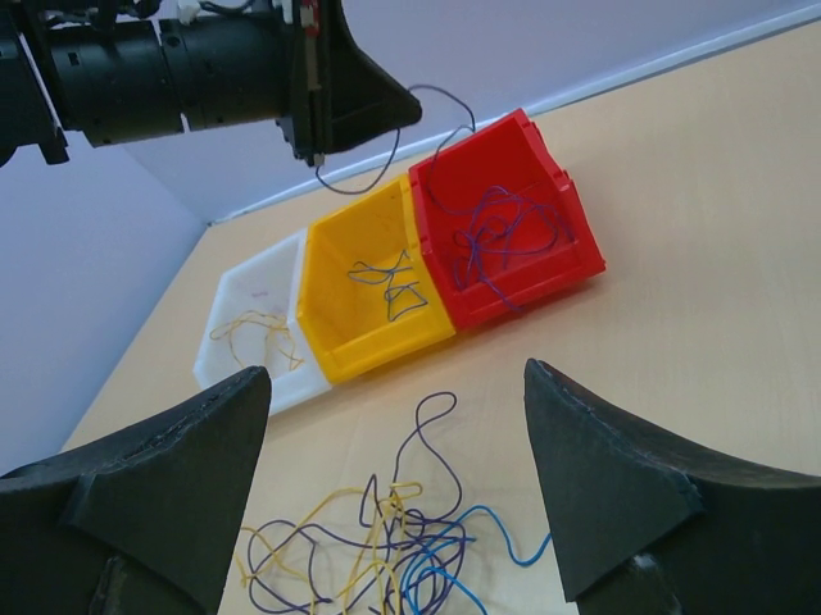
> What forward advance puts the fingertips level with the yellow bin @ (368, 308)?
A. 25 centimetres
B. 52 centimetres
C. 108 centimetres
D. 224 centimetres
A
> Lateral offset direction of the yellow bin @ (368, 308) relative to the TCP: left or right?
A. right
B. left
B
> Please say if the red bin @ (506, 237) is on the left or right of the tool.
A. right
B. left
A
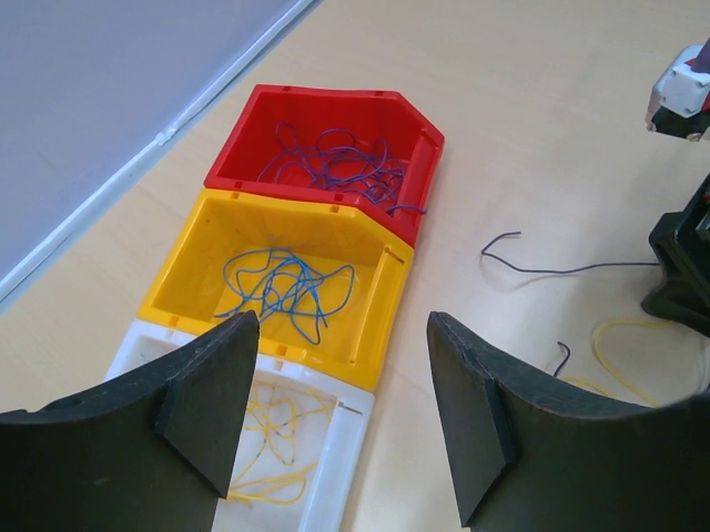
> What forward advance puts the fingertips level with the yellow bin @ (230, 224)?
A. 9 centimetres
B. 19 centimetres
B
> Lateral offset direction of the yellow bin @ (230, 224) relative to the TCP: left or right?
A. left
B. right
A
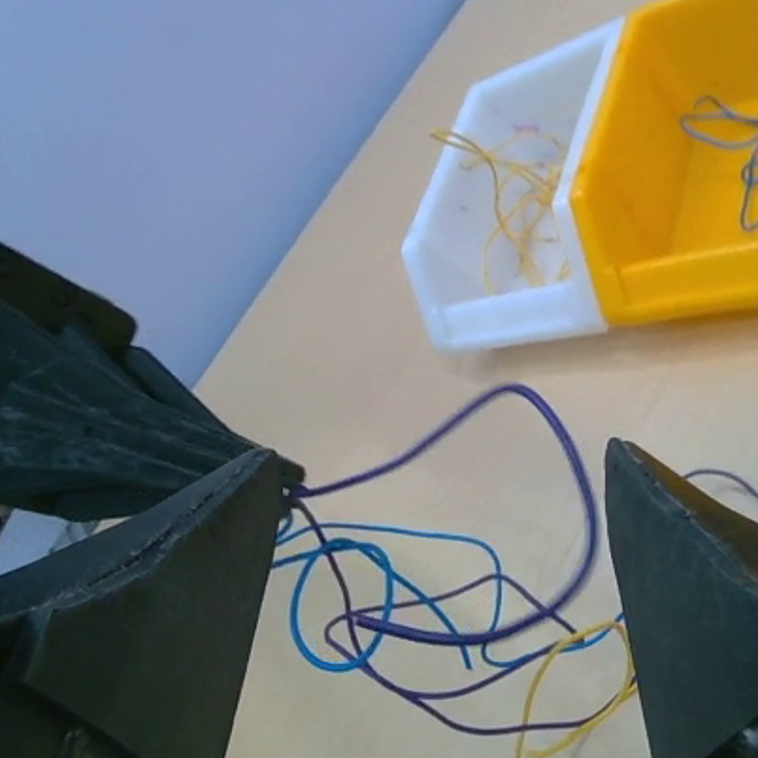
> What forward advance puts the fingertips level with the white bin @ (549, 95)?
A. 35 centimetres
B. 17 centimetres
A
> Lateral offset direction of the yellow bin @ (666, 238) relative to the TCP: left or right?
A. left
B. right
B
